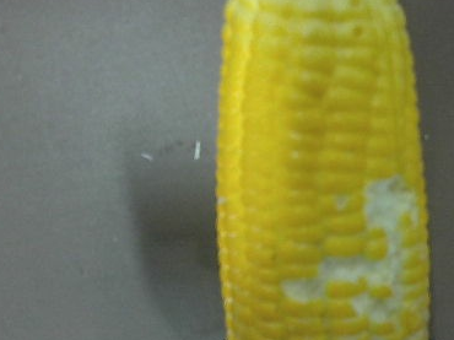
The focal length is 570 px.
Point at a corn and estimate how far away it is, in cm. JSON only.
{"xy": [323, 248], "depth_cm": 10.2}
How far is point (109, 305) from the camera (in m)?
0.161
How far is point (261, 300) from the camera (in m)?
0.107
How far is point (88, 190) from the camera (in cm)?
15.1
